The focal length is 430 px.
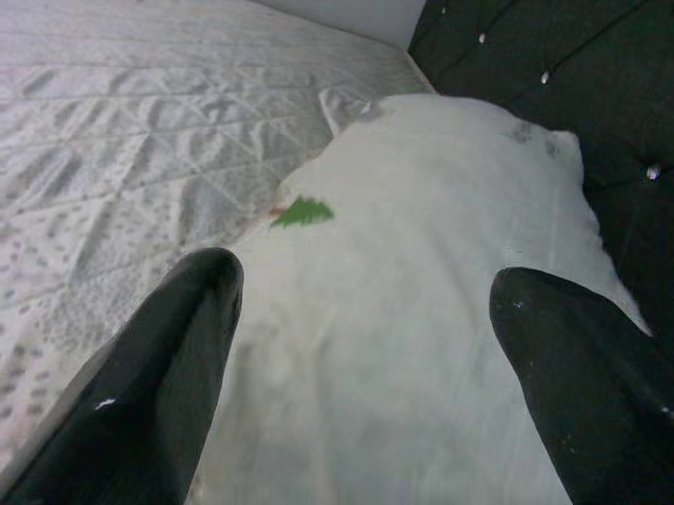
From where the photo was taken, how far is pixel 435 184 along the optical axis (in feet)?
1.07

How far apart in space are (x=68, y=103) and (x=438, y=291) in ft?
1.81

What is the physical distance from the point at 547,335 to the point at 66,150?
21.53 inches

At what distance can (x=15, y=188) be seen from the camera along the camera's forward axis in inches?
16.25

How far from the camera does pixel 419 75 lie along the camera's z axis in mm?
1210

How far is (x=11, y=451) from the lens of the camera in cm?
25.5

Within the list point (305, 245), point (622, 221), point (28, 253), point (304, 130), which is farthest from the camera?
point (304, 130)

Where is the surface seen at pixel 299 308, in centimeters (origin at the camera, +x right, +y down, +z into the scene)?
(-2.6, 3.3, 24.8)

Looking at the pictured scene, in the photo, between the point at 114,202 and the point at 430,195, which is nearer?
the point at 430,195

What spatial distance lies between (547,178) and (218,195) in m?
0.35

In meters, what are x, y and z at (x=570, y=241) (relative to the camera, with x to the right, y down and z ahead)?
(0.170, -0.007, 0.322)

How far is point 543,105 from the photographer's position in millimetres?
734

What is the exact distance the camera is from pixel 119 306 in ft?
1.16

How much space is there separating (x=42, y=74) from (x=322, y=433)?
63.5 cm

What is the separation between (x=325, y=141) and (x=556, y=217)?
45.4cm

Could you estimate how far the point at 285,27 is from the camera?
3.742ft

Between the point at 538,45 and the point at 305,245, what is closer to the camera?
the point at 305,245

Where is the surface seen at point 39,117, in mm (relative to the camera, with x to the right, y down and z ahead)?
(-365, -160, 509)

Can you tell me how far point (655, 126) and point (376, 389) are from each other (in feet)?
1.77

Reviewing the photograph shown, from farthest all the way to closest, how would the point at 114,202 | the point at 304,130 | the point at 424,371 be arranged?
the point at 304,130
the point at 114,202
the point at 424,371

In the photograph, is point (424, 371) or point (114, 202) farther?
point (114, 202)

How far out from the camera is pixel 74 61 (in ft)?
2.09

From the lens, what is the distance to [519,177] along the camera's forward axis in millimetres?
368
